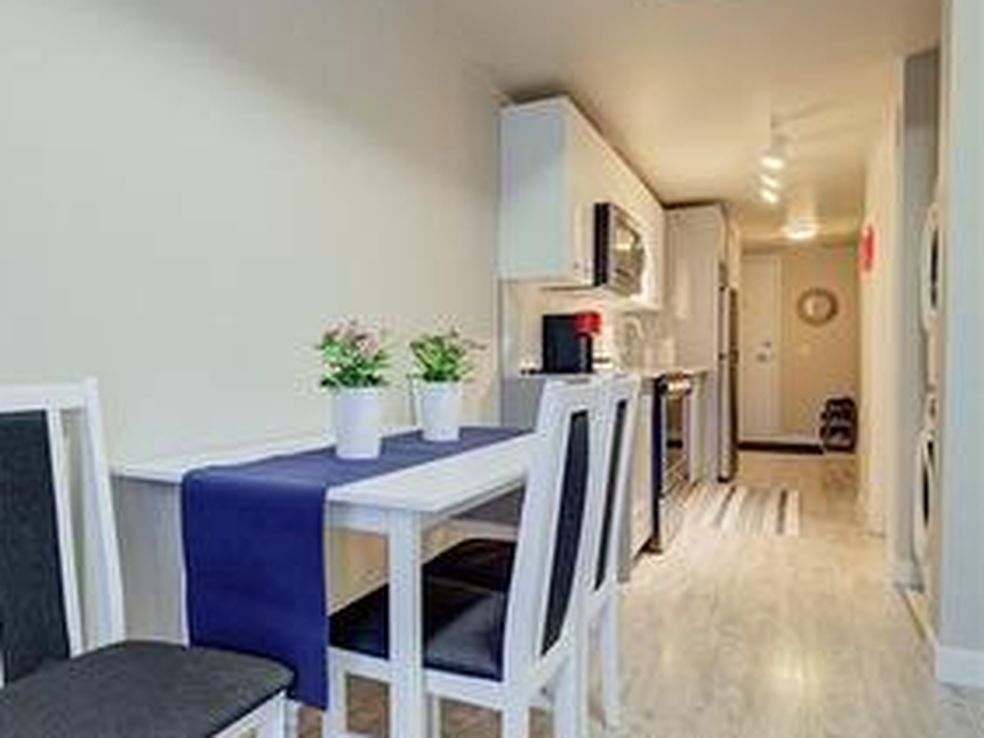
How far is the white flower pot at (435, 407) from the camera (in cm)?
223.2
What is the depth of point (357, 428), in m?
1.879
